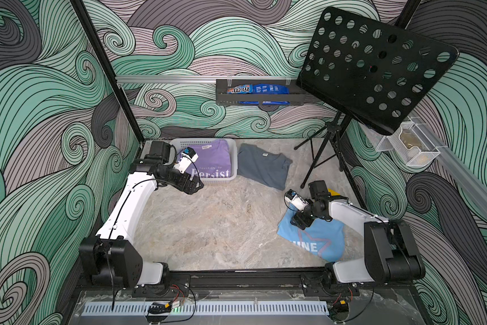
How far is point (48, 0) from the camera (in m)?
0.642
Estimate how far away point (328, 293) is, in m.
0.718
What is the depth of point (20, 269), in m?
0.552
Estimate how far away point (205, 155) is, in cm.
110.4
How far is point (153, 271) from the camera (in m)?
0.597
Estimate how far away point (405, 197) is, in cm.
79.7
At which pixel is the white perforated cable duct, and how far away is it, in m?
(88, 309), 0.702 m
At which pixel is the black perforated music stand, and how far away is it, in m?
(362, 67), 0.664 m
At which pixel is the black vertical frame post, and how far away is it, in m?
(86, 15), 0.767 m
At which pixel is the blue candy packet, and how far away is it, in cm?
(265, 89), 93.7 cm
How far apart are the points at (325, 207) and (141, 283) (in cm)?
57.8
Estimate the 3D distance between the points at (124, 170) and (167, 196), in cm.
30.8
